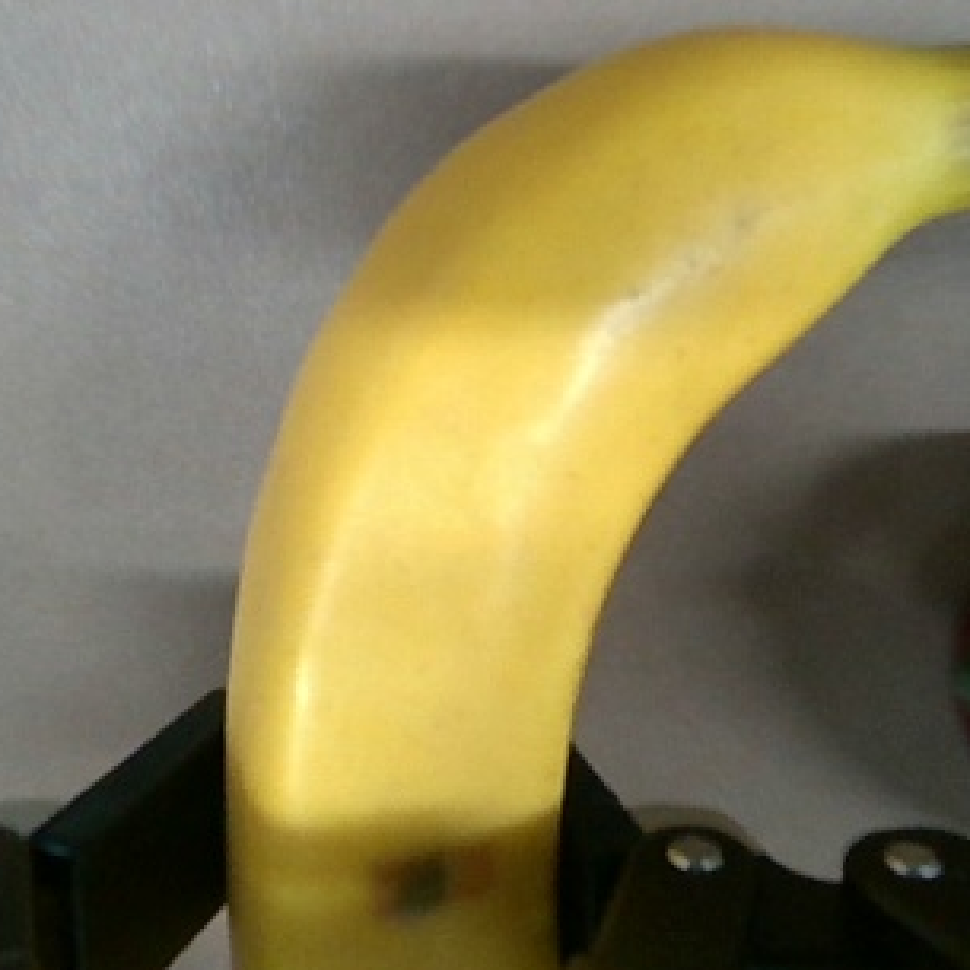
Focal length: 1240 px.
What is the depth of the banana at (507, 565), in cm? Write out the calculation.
Physical span: about 11.3 cm
Edge pixels: (235, 960), (866, 46)
Apparent span = sqrt((866 - 235)^2 + (960 - 46)^2) = 1111 px
Distance from the camera = focal length * physical span / apparent span = 1240 * 11.3 / 1111 = 12.6 cm
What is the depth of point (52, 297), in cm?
18.4
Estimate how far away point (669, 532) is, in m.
0.184
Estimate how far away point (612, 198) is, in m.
0.119
